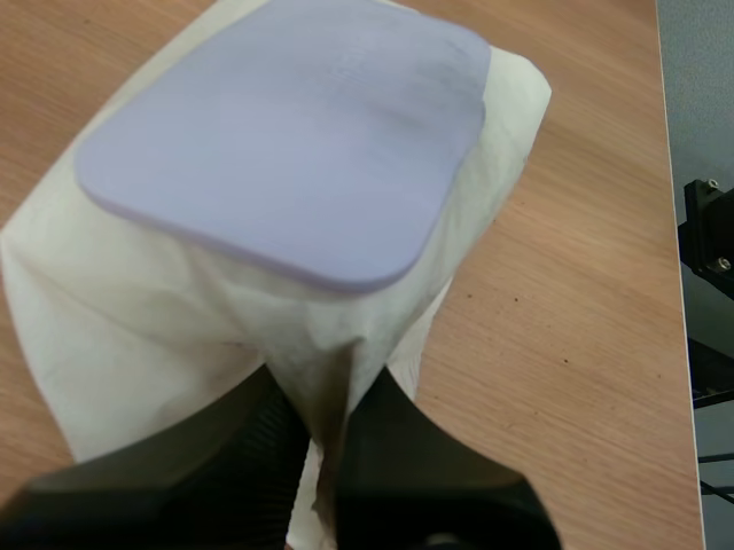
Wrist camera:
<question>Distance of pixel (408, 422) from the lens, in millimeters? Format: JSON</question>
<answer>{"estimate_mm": 83}</answer>
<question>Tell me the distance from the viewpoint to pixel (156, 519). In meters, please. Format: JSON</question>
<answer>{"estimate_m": 0.045}</answer>
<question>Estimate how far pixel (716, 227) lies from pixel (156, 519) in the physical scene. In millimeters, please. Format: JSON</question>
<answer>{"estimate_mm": 347}</answer>
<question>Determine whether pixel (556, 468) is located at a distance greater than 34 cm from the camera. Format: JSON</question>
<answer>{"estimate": false}</answer>
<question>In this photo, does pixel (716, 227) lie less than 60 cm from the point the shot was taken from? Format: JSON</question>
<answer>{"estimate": true}</answer>
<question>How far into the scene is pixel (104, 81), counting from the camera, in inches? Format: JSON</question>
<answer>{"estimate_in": 7.3}</answer>
